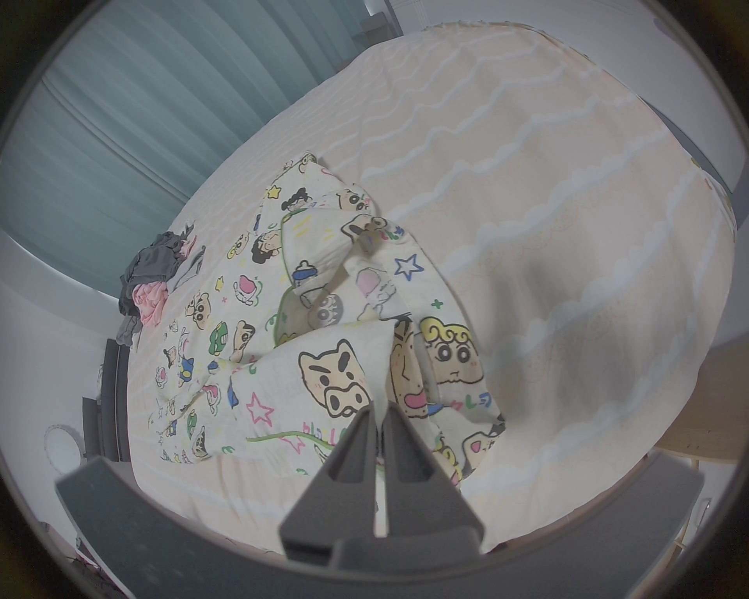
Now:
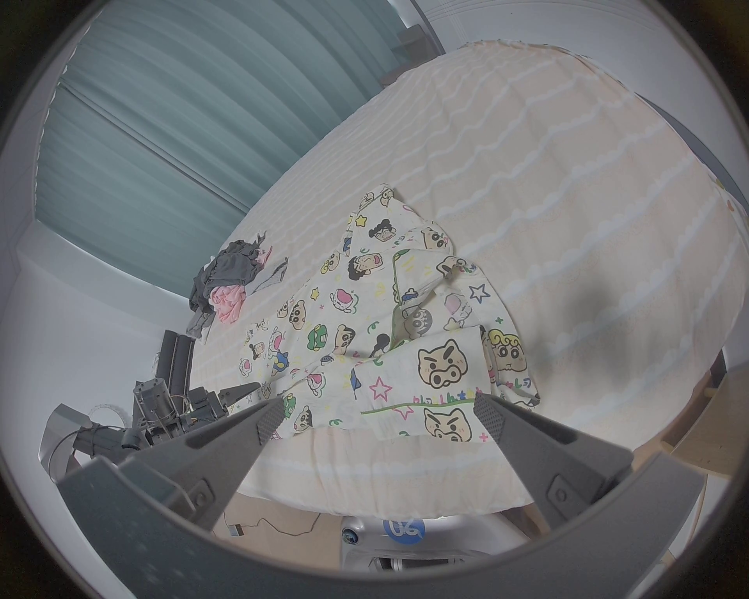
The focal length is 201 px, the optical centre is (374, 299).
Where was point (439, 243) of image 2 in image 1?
[358, 207]
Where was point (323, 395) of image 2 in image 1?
[218, 413]
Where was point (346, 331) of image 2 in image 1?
[246, 329]
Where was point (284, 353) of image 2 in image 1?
[190, 360]
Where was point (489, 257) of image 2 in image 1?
[424, 221]
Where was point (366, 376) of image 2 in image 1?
[243, 390]
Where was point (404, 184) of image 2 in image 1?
[332, 152]
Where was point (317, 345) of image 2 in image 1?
[218, 348]
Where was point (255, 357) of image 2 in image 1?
[170, 365]
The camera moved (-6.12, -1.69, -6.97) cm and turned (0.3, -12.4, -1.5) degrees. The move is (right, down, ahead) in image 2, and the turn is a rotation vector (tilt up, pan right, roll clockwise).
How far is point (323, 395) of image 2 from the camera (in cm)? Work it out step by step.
In image 1: (218, 413)
Lens distortion: too large to triangulate
Estimated depth ≈ 27.2 cm
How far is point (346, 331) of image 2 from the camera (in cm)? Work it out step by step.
In image 1: (246, 329)
Lens distortion: too large to triangulate
Estimated depth ≈ 31.3 cm
